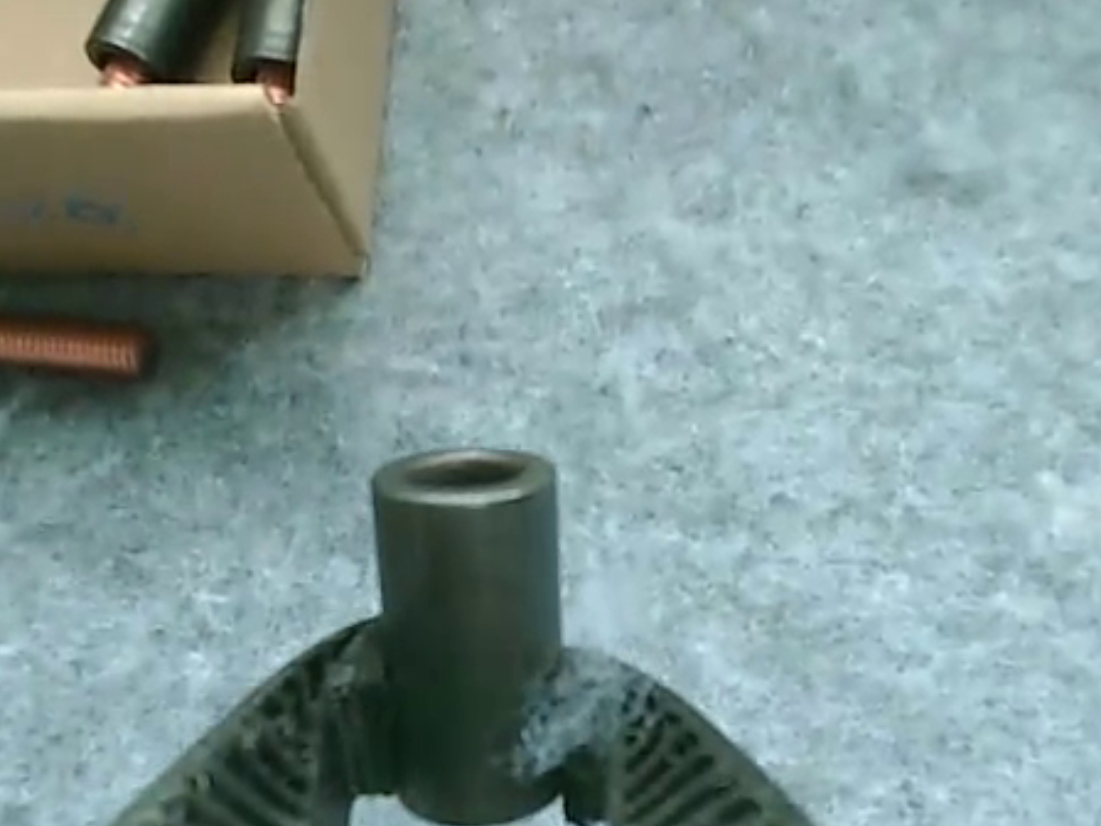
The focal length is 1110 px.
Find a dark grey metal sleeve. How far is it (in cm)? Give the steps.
Location: (463, 517)
Opposite edges: (464, 450), (470, 824)
Apparent span = sqrt((470 - 464)^2 + (824 - 450)^2) = 374 px
Actual span ≈ 3.8 cm
Depth = focal length * actual span / apparent span = 1110 * 3.8 / 374 = 11.3 cm
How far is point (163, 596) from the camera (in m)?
0.182
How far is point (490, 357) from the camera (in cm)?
18.8
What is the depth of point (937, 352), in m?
0.181
